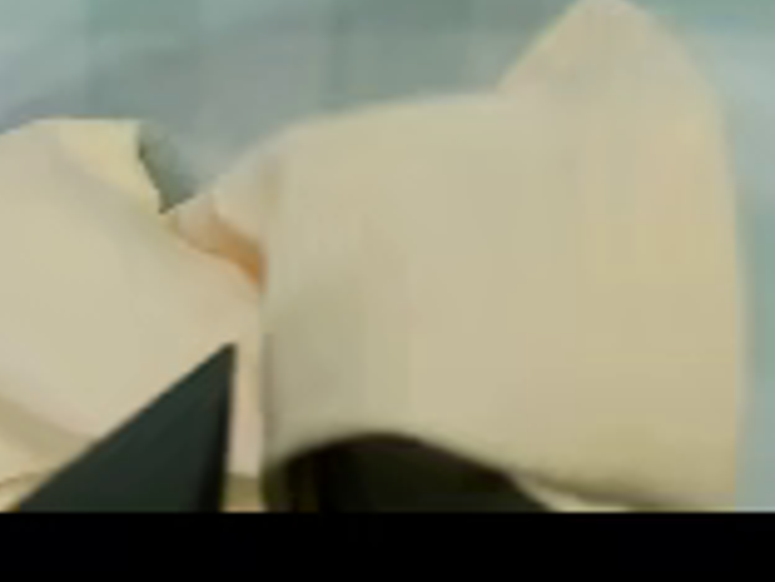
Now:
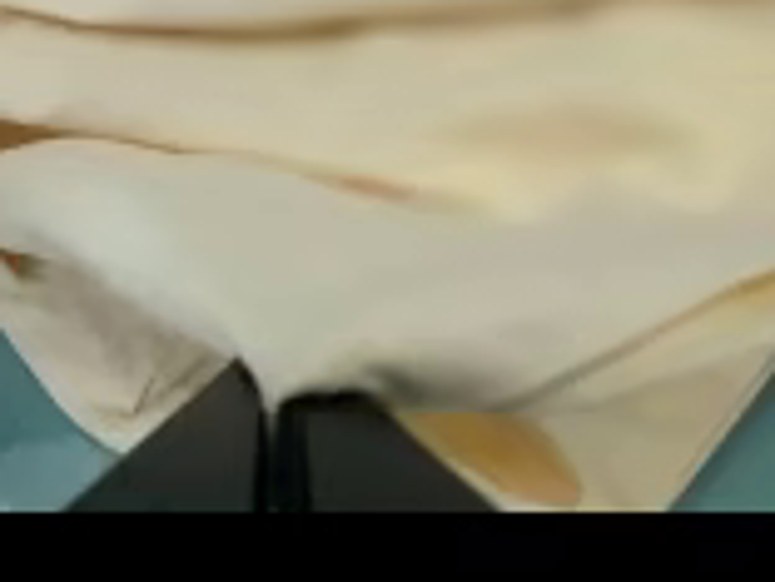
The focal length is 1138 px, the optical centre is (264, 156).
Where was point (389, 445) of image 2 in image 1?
on the gripper
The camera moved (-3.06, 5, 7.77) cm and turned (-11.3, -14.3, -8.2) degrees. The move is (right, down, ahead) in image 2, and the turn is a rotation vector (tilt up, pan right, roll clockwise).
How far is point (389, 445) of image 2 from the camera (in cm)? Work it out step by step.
Same point in image 1: it moves with the camera, so can't triangulate
Estimated depth ≈ 15.0 cm
